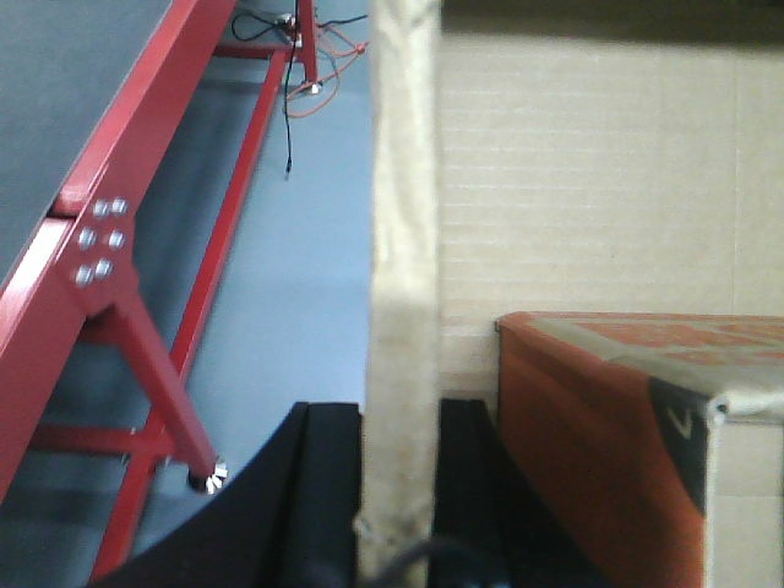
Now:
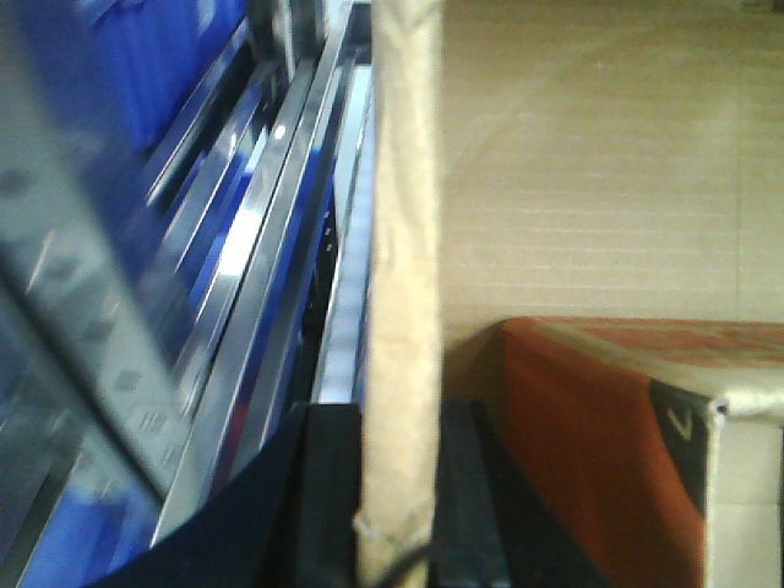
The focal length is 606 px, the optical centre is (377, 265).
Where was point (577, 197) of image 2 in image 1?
[574, 189]
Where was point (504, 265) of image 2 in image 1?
[500, 257]
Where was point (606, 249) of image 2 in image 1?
[603, 241]
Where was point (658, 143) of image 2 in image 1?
[656, 135]
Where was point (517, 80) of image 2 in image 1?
[515, 69]
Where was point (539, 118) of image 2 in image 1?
[537, 108]
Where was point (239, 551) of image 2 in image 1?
on the gripper
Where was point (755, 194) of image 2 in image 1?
[752, 186]
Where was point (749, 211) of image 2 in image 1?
[745, 203]
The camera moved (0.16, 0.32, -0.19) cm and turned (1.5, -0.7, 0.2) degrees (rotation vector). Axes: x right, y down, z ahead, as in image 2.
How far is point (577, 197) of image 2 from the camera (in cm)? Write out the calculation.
Same point in image 1: (574, 189)
Lens distortion: small
Corrected for the turn = (574, 189) rotated by (-1.5, 0.7, -0.2) degrees = (581, 204)
Shift in y = 204 - 197 = 7 px, too small to triangulate
Depth by eye: about 25.7 cm
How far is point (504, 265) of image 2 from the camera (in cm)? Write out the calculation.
Same point in image 1: (500, 257)
Lens distortion: small
Corrected for the turn = (500, 257) rotated by (-1.5, 0.7, -0.2) degrees = (508, 272)
Shift in y = 272 - 265 = 7 px, too small to triangulate
Depth by eye: about 25.4 cm
